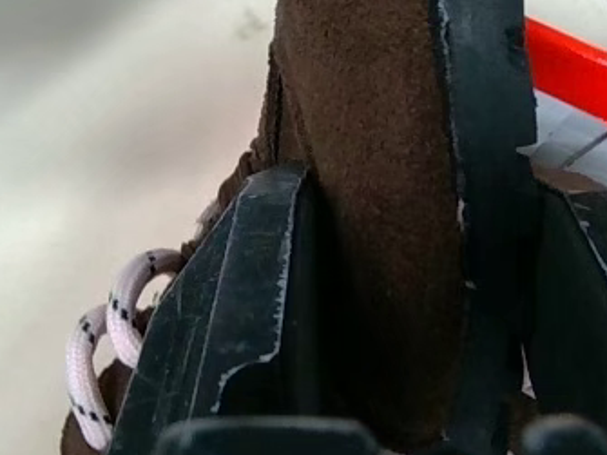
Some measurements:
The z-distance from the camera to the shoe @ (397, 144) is 8.3 centimeters.
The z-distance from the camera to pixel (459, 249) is 8.2 centimeters.
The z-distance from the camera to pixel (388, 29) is 8.3 centimeters.
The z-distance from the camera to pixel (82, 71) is 25.0 centimeters.
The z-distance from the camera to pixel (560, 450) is 5.6 centimeters.
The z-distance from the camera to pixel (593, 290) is 7.0 centimeters.
